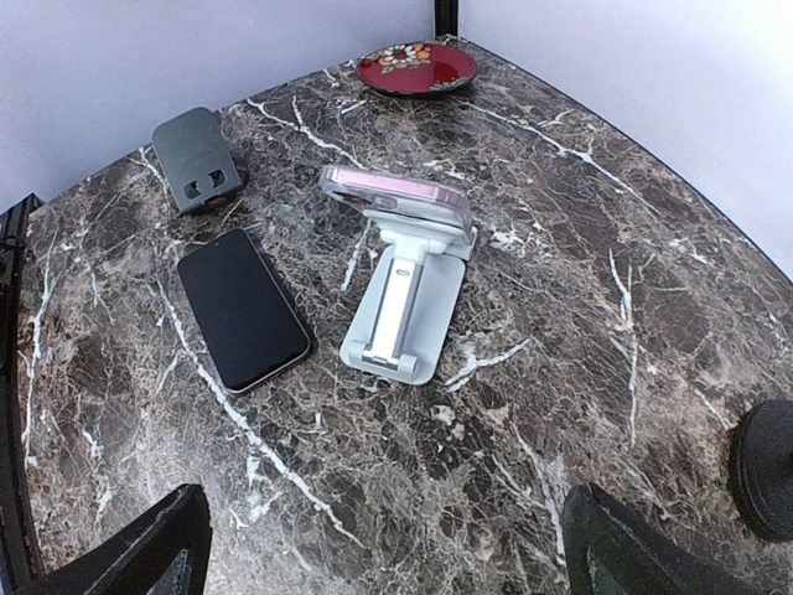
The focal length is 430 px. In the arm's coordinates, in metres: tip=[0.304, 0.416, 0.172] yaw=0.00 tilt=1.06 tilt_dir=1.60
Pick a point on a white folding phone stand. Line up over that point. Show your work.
White folding phone stand: pixel (394, 337)
Spot straight below the gripper: (400, 542)
Gap right in the image ≈ -0.002 m
Gap up in the image ≈ 0.123 m
Image right, in the arm's axes = (cos(yaw), sin(yaw)) = (cos(0.00), sin(0.00)) = (1.000, 0.000)
Image up, in the arm's axes = (-sin(yaw), cos(yaw)) = (0.000, 1.000)
Move = gap right · image right + gap up · image up = -0.002 · (1.000, 0.000) + 0.123 · (0.000, 1.000) = (-0.002, 0.123) m
Goal = tip + move = (0.304, 0.416) + (-0.002, 0.123) = (0.302, 0.539) m
Distance to move = √((-0.002)² + 0.123²) = 0.123 m
Already lined up (within 0.02 m)? 0.123 ≥ 0.02, so no
